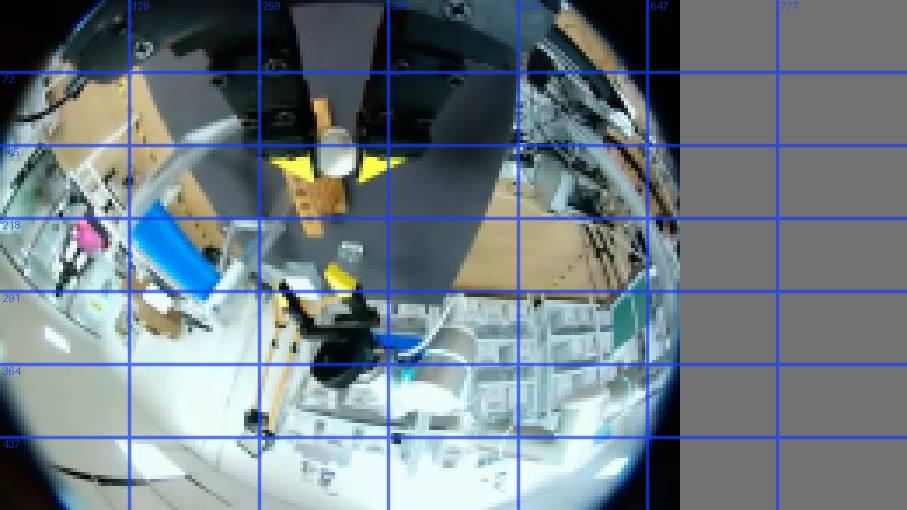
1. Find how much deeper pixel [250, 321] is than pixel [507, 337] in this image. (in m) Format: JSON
{"result_m": 0.84}
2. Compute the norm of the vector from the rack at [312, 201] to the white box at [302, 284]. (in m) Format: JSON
{"result_m": 0.37}
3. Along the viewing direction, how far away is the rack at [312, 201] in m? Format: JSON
{"result_m": 0.37}
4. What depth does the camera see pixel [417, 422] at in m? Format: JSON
{"result_m": 1.37}
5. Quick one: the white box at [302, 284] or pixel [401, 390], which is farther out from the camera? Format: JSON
{"result": "white box at [302, 284]"}
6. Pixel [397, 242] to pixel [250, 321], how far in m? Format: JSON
{"result_m": 2.62}
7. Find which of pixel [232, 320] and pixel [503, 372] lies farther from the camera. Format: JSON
{"result": "pixel [232, 320]"}
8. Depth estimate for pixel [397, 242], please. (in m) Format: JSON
{"result_m": 0.54}
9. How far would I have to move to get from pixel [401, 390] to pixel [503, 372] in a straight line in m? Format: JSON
{"result_m": 2.43}
